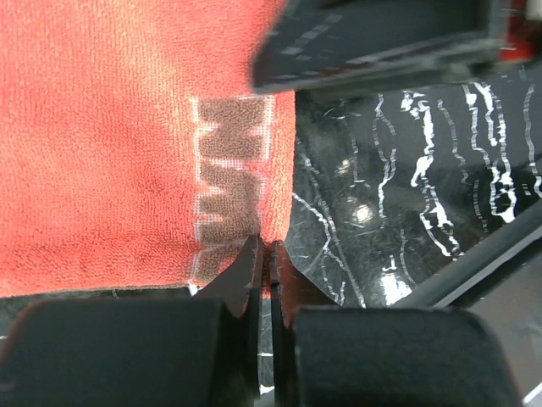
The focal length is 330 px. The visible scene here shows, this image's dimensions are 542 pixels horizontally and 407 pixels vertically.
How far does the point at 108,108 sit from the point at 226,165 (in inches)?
2.07

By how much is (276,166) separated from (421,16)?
72 millimetres

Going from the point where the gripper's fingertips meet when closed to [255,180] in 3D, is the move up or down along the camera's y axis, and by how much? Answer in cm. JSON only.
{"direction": "up", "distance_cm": 3.0}

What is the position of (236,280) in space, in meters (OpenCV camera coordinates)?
(-0.010, 0.021, 0.095)

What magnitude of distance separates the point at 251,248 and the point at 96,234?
0.07m

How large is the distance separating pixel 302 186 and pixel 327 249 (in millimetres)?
42

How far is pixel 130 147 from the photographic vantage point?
0.449ft

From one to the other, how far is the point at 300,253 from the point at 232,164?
0.08 m

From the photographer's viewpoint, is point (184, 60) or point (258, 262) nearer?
point (258, 262)

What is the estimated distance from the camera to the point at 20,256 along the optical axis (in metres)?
0.13

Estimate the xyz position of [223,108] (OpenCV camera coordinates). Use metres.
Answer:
(-0.020, -0.040, 0.136)

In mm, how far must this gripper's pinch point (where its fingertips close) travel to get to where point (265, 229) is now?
15

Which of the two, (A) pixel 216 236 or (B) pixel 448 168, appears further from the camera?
(B) pixel 448 168

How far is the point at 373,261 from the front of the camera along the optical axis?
0.700ft

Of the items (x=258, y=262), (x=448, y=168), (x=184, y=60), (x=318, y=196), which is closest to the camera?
(x=258, y=262)

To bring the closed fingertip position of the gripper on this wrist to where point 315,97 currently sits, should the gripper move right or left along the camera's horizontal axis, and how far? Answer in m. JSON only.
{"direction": "right", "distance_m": 0.025}

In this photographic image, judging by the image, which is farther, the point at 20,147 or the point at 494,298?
the point at 494,298

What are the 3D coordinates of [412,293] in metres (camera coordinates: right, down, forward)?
(0.098, 0.061, 0.230)

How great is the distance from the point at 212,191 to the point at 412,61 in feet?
0.29

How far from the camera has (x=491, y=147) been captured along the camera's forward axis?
0.764ft

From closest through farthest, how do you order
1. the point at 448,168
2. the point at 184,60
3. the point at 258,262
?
the point at 258,262 < the point at 184,60 < the point at 448,168

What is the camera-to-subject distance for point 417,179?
215 millimetres

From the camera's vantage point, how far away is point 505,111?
9.12 inches

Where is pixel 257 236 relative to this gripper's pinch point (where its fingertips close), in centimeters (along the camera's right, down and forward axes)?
(-0.4, -0.7, -0.9)

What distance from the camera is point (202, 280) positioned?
14.7 centimetres

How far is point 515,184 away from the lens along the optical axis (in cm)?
24.7

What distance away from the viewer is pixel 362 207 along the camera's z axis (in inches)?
8.02
